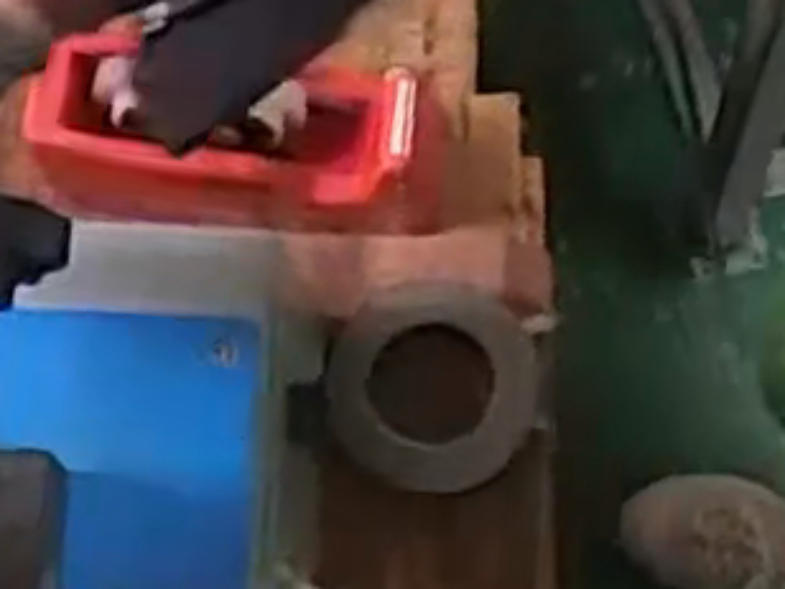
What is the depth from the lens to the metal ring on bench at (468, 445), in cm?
85.5
